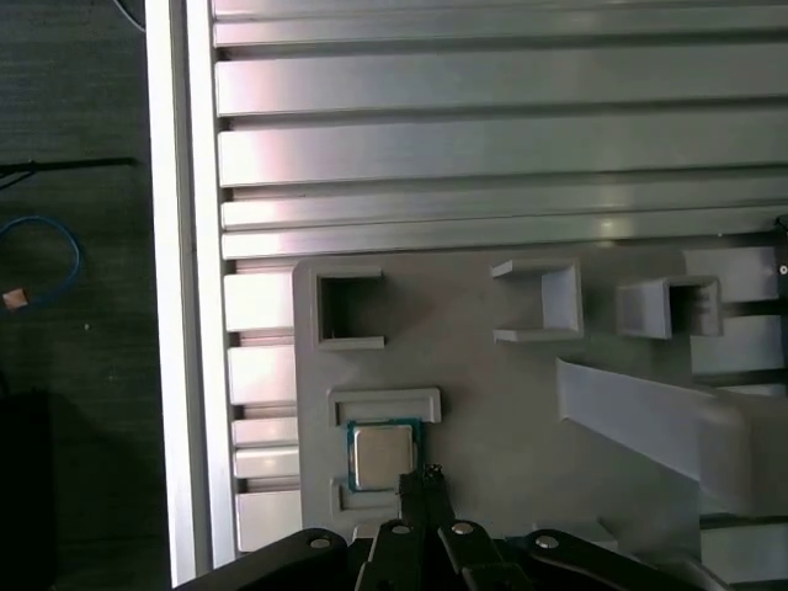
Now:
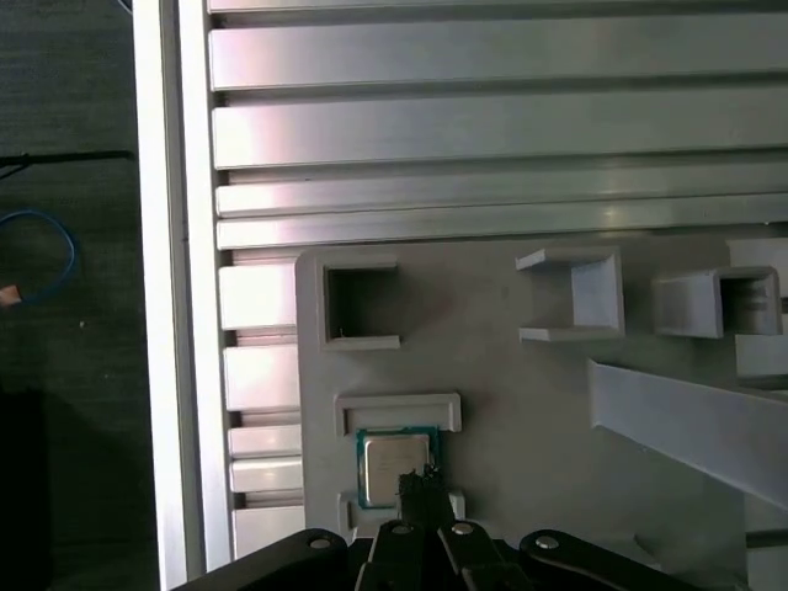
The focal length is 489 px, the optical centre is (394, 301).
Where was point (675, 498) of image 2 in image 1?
[635, 483]
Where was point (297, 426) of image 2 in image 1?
[294, 419]
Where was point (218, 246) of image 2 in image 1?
[223, 257]
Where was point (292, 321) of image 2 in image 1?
[290, 324]
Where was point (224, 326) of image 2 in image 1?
[229, 329]
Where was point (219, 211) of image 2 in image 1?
[224, 224]
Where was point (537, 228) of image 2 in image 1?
[511, 240]
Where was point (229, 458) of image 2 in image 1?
[233, 448]
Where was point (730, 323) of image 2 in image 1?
[679, 325]
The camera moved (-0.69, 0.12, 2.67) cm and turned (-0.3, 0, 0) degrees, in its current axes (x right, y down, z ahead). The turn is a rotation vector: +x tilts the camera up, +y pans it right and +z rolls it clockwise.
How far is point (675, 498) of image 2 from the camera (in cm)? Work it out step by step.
Same point in image 1: (635, 483)
Lens distortion: small
Without the rotation = (635, 483) rotated by (0.3, 0, 0) degrees = (635, 480)
Disparity in x = 635 - 675 = -40 px
Pixels from centre = 635 - 394 = 241 px
Depth = (focal length * move right - pixels from centre * move ahead) / disparity = (489 * (-0.69) - 241 * 2.67) / (-40) = (-337.41 - 643.47) / (-40) = -980.88 / (-40) = 24.5 cm
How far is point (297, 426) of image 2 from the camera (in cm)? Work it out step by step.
Same point in image 1: (294, 419)
Lens distortion: small
Without the rotation = (294, 419) rotated by (0.3, 0, 0) degrees = (294, 416)
Disparity in y = 416 - 426 = -10 px
Pixels from centre = 416 - 301 = 115 px
Depth = (focal length * move down - pixels from centre * move ahead) / disparity = (489 * 0.12 - 115 * 2.67) / (-10) = (58.68 - 307.05) / (-10) = -248.37 / (-10) = 24.8 cm
